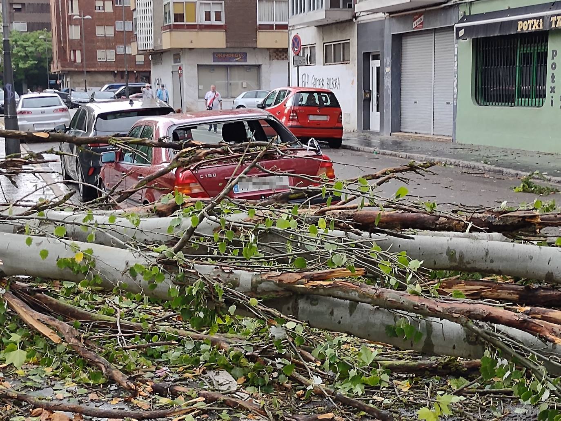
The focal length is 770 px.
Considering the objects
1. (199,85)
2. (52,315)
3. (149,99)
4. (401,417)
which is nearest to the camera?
(401,417)

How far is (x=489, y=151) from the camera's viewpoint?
63.1 feet

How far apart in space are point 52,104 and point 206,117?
75.6ft

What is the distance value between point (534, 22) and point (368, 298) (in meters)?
16.3

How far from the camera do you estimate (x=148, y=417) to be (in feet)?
12.0

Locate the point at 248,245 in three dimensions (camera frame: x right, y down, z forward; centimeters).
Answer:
(-16, 17, 386)

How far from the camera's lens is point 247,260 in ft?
13.0

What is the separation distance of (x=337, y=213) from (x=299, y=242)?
0.56m

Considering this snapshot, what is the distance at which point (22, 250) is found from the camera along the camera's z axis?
4.24 metres

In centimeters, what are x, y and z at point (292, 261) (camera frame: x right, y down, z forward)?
(6, 27, 404)

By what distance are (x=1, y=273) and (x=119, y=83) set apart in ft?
210

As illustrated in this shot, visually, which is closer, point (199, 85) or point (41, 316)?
point (41, 316)

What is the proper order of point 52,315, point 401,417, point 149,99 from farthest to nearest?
point 149,99 > point 52,315 > point 401,417

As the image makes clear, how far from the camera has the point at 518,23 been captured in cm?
1866

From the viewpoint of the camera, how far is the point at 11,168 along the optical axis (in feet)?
16.5

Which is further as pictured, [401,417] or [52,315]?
[52,315]

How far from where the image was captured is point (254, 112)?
848 cm

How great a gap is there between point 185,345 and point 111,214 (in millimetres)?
888

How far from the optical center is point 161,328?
4.62m

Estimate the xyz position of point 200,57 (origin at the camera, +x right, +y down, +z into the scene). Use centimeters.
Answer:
(-515, -980, 4972)

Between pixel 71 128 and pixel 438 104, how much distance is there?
42.1 feet

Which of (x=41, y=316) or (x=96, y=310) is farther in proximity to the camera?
(x=96, y=310)

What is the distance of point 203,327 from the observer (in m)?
4.25
